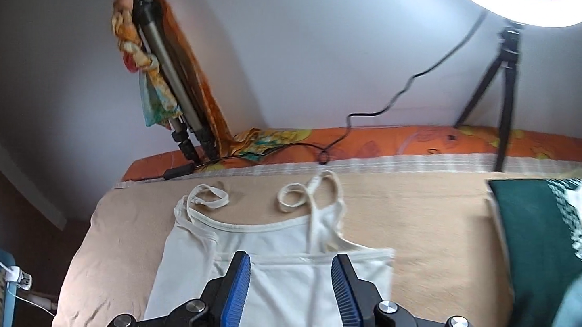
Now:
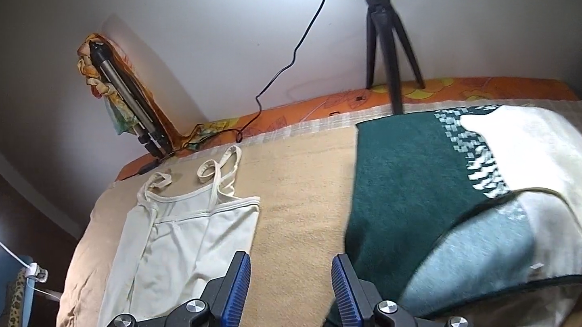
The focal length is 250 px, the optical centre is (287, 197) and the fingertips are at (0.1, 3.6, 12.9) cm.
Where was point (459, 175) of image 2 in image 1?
[568, 244]
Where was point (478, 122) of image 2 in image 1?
[574, 197]
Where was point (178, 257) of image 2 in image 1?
[273, 317]
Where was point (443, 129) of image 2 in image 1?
[555, 201]
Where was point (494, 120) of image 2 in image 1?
[580, 195]
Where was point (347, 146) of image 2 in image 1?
[462, 194]
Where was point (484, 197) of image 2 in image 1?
out of view
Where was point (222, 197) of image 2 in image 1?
[339, 242]
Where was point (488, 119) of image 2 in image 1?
[578, 194]
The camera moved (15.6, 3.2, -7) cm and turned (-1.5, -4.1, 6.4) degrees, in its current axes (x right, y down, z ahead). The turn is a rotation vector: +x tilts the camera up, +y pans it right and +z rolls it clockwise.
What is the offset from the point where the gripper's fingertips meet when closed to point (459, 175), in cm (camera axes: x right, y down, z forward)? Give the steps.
Match in image 1: (568, 244)
Lens distortion: too large to triangulate
Depth ≈ 16.5 cm
Right of the camera ≈ 13.8 cm
Down from the camera ≈ -1.8 cm
Offset = (right, down, depth) - fingertips = (13.8, -1.8, 16.5) - (0.1, 3.6, 12.9) = (13.7, -5.4, 3.6) cm
Between the fingers? no
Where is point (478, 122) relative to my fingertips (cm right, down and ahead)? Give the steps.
Match in image 1: (574, 197)
Lens distortion: too large to triangulate
Depth ≈ 18.2 cm
Right of the camera ≈ 18.6 cm
Down from the camera ≈ -7.3 cm
Offset = (right, down, depth) - fingertips = (18.6, -7.3, 18.2) - (0.1, 3.6, 12.9) = (18.5, -10.9, 5.3) cm
Between the fingers? no
